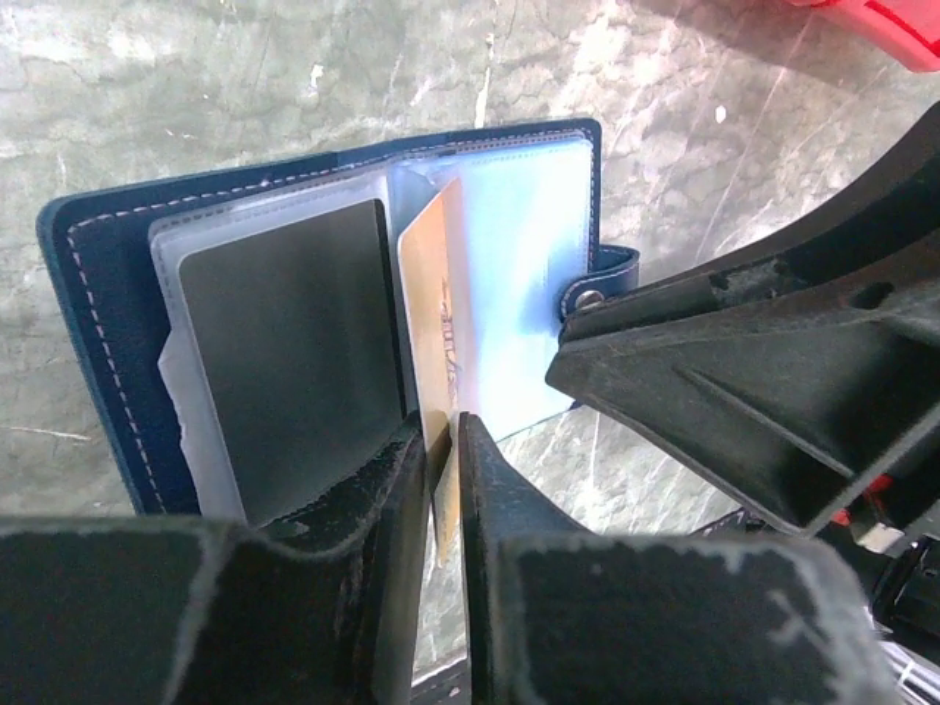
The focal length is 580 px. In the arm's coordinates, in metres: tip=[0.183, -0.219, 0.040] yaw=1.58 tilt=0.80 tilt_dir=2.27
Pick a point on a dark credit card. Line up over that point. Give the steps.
Dark credit card: at (301, 353)
Going straight down, the gripper lands at: (403, 384)
Offset right in the picture ~ -0.035 m
Offset up in the picture ~ 0.022 m
Picture right, in the arm's axes = (cos(yaw), sin(yaw)) = (cos(1.58), sin(1.58)) = (-0.009, 1.000)
Picture up, in the arm's axes = (-sin(yaw), cos(yaw)) = (-1.000, -0.009)
Move = offset right * picture right + offset up * picture up = -0.035 * (-0.009, 1.000) + 0.022 * (-1.000, -0.009) = (-0.022, -0.035) m
Target = tip + move = (0.183, -0.219) + (-0.022, -0.035) = (0.161, -0.254) m
Distance to move = sqrt((-0.022)**2 + (-0.035)**2) = 0.041 m
Lined up before the move (within 0.02 m)? 0.041 >= 0.02, so no
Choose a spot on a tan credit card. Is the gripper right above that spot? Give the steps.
Tan credit card: at (436, 309)
Going straight down, the gripper lands at: (403, 384)
Offset right in the picture ~ -0.004 m
Offset up in the picture ~ 0.030 m
Picture right, in the arm's axes = (cos(yaw), sin(yaw)) = (cos(1.58), sin(1.58)) = (-0.009, 1.000)
Picture up, in the arm's axes = (-sin(yaw), cos(yaw)) = (-1.000, -0.009)
Move = offset right * picture right + offset up * picture up = -0.004 * (-0.009, 1.000) + 0.030 * (-1.000, -0.009) = (-0.030, -0.004) m
Target = tip + move = (0.183, -0.219) + (-0.030, -0.004) = (0.153, -0.223) m
Distance to move = sqrt((-0.030)**2 + (-0.004)**2) = 0.030 m
Lined up (within 0.02 m)? 0.030 >= 0.02, so no
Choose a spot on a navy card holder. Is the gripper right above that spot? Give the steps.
Navy card holder: at (88, 294)
Going straight down, the gripper lands at: (403, 384)
Offset right in the picture ~ -0.074 m
Offset up in the picture ~ 0.043 m
Picture right, in the arm's axes = (cos(yaw), sin(yaw)) = (cos(1.58), sin(1.58)) = (-0.009, 1.000)
Picture up, in the arm's axes = (-sin(yaw), cos(yaw)) = (-1.000, -0.009)
Move = offset right * picture right + offset up * picture up = -0.074 * (-0.009, 1.000) + 0.043 * (-1.000, -0.009) = (-0.042, -0.074) m
Target = tip + move = (0.183, -0.219) + (-0.042, -0.074) = (0.141, -0.293) m
Distance to move = sqrt((-0.042)**2 + (-0.074)**2) = 0.085 m
Lined up (within 0.02 m)? 0.085 >= 0.02, so no
